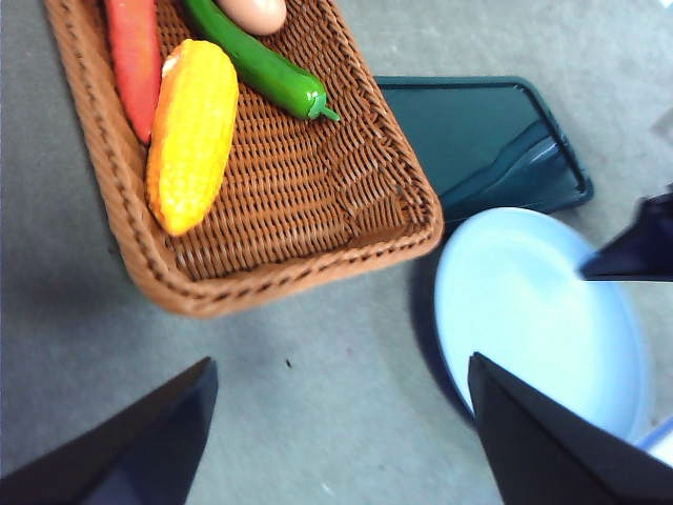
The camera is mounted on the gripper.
Depth-wise, which is further back, the spot at pixel (175, 198) or the basket at (315, 200)? The basket at (315, 200), it's more distant.
distance from camera to the spot at pixel (631, 470)? A rough figure will do. Approximately 7 cm.
which of the spot at pixel (124, 381) and the spot at pixel (376, 294) does the camera see from farther away That would be the spot at pixel (376, 294).
closer one? the spot at pixel (503, 401) / the spot at pixel (92, 234) Closer: the spot at pixel (503, 401)
Work out how far the spot at pixel (235, 140) is from the camera's viewpoint. A rough figure will do. It's 34 cm away.
